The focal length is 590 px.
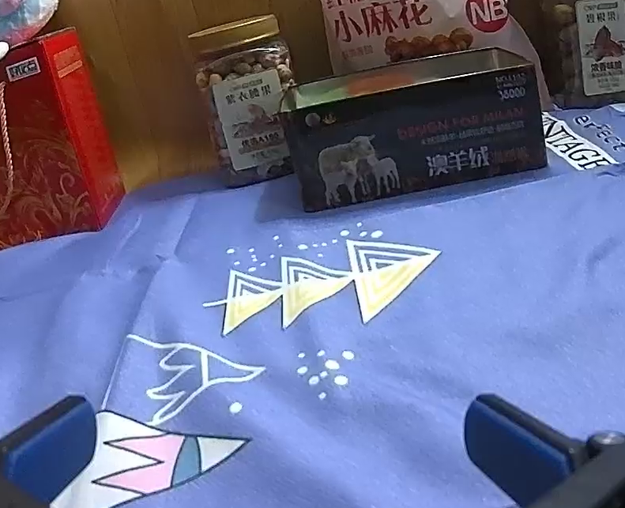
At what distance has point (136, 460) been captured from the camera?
9.72 inches

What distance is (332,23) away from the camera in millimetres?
541

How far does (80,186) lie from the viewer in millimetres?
513

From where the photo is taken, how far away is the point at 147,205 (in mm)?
541

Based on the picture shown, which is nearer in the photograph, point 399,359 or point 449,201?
point 399,359

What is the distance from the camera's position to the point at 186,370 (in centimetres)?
29.5

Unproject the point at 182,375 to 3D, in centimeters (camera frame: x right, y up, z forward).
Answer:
(-6.6, -6.2, 29.2)

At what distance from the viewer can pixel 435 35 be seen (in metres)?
0.514

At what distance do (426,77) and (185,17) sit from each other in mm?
271

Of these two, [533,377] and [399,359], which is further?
[399,359]

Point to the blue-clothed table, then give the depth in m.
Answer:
(511, 314), 0.282 m

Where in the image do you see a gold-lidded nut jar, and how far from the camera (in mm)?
(246, 101), 520 mm

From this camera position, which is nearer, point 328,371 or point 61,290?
point 328,371

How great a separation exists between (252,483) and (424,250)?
0.611 ft

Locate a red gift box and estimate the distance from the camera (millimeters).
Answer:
[5,148], 468 millimeters

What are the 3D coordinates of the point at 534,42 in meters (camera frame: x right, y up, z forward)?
(0.229, 0.217, 0.546)

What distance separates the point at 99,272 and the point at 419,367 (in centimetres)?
26.6

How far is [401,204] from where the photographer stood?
16.65 inches

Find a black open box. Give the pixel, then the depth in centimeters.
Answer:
[420,133], 42.3 centimeters

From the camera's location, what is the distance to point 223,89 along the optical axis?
0.514 m
